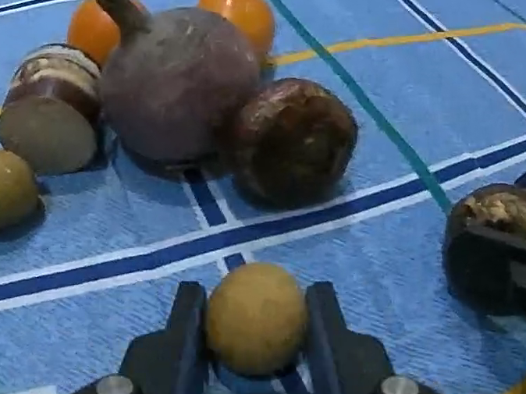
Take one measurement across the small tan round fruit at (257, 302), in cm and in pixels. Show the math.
Actual size ≈ 2.8 cm
Opposite edges: (257, 262), (257, 376)
Size in pixels = 376 - 262 = 114 px
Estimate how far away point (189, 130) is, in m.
0.137
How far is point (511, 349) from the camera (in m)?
0.122
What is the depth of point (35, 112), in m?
0.136
